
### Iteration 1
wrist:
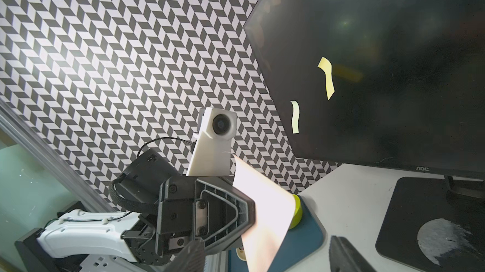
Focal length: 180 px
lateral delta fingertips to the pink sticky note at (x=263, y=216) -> 0.4 centimetres to the right

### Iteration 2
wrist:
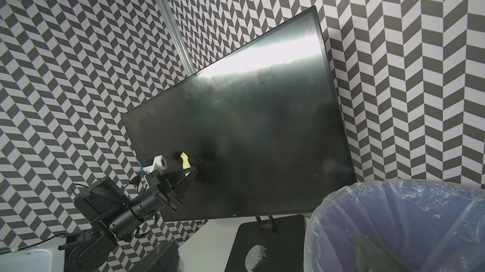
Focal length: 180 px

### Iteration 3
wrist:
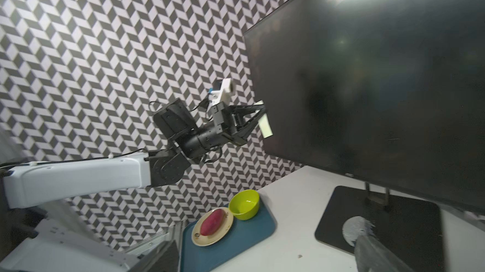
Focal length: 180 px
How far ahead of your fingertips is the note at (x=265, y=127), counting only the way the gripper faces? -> approximately 31.8 centimetres
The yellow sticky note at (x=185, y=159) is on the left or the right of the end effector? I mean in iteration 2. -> left
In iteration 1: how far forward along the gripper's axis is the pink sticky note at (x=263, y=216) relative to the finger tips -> approximately 3.2 centimetres
